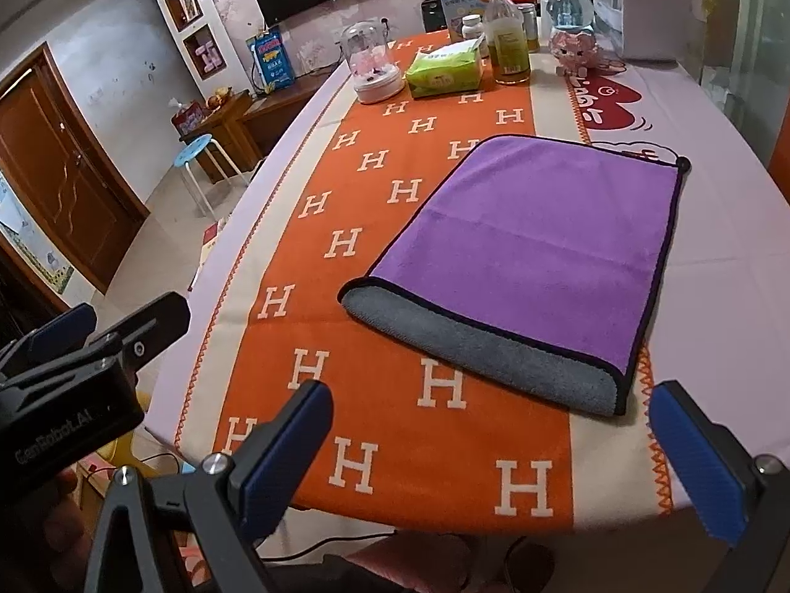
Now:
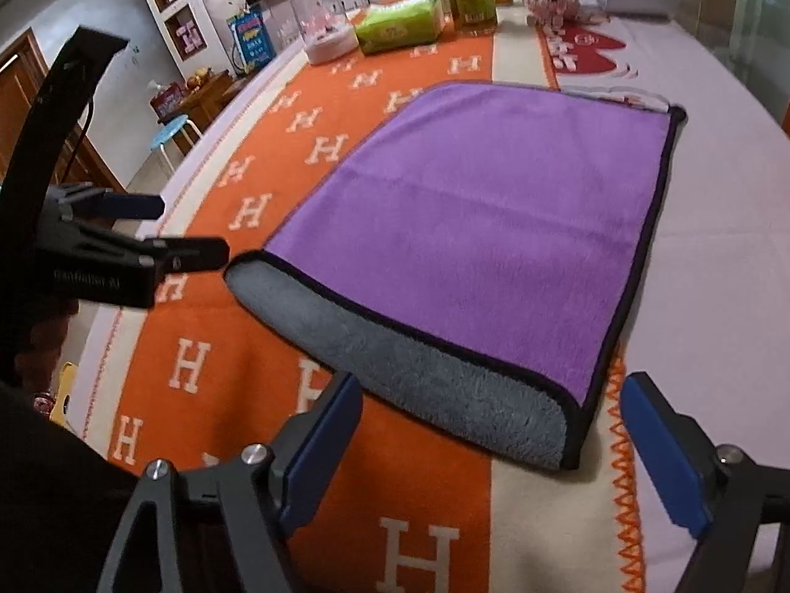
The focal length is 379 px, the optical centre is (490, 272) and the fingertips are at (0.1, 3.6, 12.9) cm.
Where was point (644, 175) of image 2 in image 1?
[659, 218]
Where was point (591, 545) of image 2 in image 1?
[635, 465]
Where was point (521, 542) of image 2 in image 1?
[592, 466]
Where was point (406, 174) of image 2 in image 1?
[483, 217]
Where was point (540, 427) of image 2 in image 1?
[600, 390]
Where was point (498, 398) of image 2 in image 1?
[573, 374]
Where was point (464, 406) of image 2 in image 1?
[552, 380]
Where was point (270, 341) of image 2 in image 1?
[391, 347]
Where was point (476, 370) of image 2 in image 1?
[557, 357]
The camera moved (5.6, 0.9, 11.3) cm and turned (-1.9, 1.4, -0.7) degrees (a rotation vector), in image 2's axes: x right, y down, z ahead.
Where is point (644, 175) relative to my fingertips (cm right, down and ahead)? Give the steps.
Match in image 1: (659, 218)
Lens distortion: too large to triangulate
Estimated depth ≈ 28.4 cm
Right of the camera ≈ 12.6 cm
Down from the camera ≈ -7.9 cm
Offset = (right, down, depth) − fingertips = (12.6, -7.9, 28.4) − (0.1, 3.6, 12.9) = (12.5, -11.5, 15.5) cm
Is that point where the fingertips would close? no
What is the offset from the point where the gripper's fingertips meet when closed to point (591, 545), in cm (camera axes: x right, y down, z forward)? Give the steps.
Match in image 1: (635, 465)
Lens distortion: too large to triangulate
Estimated depth ≈ 14.7 cm
Right of the camera ≈ 5.0 cm
Down from the camera ≈ 13.5 cm
Offset = (right, down, depth) − fingertips = (5.0, 13.5, 14.7) − (0.1, 3.6, 12.9) = (4.9, 9.9, 1.8) cm
Is that point where the fingertips would close? no
